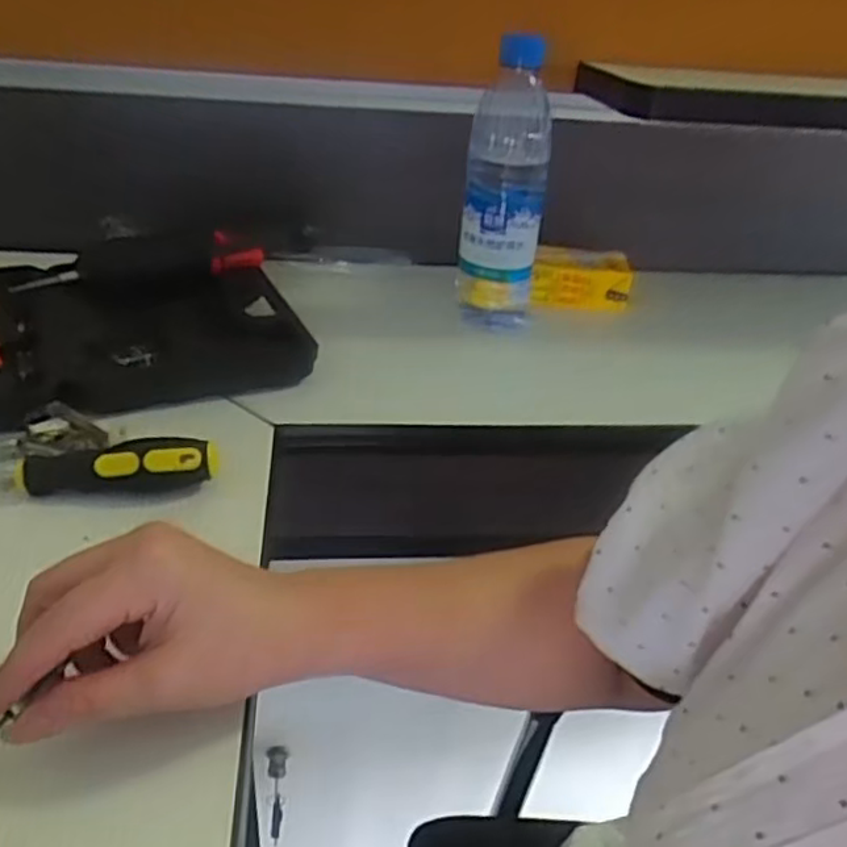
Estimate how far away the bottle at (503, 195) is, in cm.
61.1
